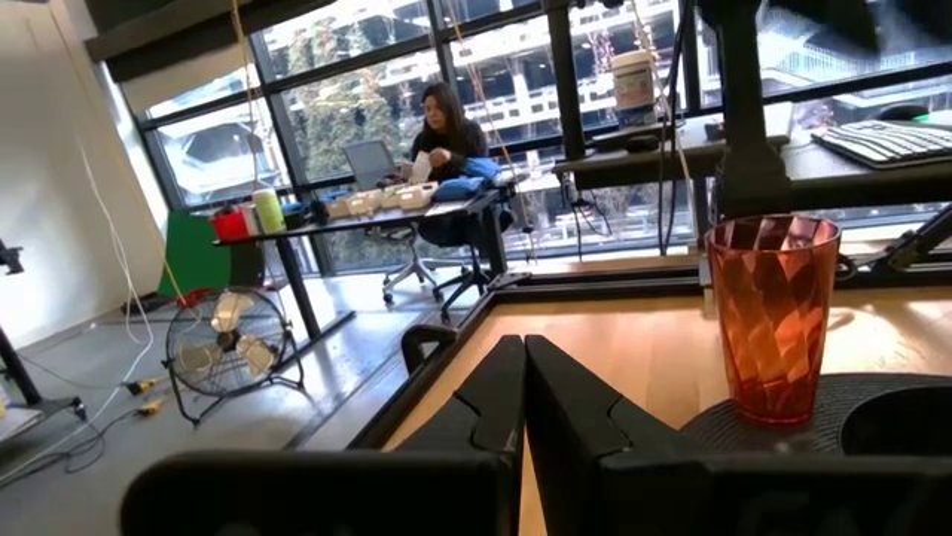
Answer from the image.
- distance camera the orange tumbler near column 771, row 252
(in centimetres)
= 34
